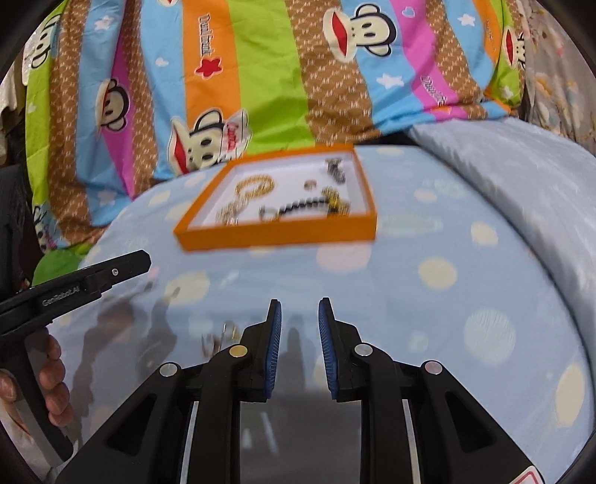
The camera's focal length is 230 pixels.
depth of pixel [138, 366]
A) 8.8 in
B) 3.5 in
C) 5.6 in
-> C)
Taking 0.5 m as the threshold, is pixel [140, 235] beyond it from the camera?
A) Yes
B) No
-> B)
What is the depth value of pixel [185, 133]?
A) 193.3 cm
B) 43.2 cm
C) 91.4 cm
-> B)
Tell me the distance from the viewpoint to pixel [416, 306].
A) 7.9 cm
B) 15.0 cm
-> B)
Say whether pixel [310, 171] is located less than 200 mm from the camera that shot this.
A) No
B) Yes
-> A)
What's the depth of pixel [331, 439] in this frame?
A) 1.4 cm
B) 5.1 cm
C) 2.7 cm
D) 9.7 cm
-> D)
